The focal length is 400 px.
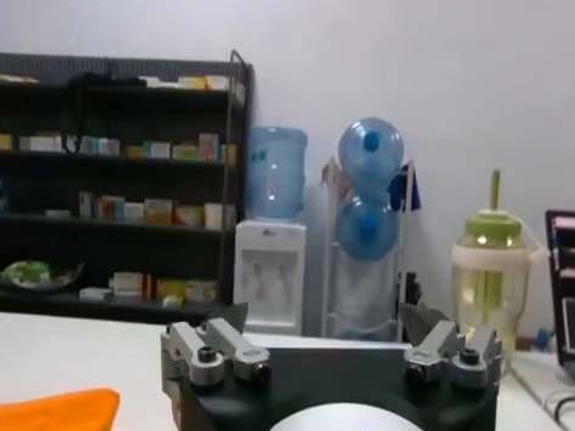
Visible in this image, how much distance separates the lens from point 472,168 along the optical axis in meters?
1.937

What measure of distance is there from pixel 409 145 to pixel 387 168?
0.448 m

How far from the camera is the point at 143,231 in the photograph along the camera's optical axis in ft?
6.923

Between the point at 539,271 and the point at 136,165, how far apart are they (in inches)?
84.02

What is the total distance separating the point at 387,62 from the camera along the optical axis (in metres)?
1.955

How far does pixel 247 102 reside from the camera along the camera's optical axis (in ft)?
6.736

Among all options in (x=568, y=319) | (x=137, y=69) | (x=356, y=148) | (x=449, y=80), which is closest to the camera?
(x=568, y=319)

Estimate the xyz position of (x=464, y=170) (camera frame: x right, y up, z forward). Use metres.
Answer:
(0.880, 0.225, 1.943)

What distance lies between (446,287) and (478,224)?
156.5 cm

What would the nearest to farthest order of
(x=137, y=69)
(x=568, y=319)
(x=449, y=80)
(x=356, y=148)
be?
(x=568, y=319)
(x=356, y=148)
(x=449, y=80)
(x=137, y=69)

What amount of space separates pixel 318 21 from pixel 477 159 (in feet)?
3.425

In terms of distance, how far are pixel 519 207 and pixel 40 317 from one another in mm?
2007

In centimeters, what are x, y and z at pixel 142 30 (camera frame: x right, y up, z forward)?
(-75.3, 95.8, 210.5)

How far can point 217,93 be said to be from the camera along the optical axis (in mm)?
1819

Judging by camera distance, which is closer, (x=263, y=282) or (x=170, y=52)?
(x=263, y=282)

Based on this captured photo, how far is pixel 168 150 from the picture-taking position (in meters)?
1.965

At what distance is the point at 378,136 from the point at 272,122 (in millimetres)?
693

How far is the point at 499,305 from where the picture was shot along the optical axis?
0.538 m

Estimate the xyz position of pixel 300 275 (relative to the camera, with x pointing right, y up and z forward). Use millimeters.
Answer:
(58, -257, 1704)

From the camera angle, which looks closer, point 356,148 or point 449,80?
point 356,148

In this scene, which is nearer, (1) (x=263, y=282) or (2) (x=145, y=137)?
(1) (x=263, y=282)

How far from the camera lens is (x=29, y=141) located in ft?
6.791

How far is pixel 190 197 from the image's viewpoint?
2.110 m
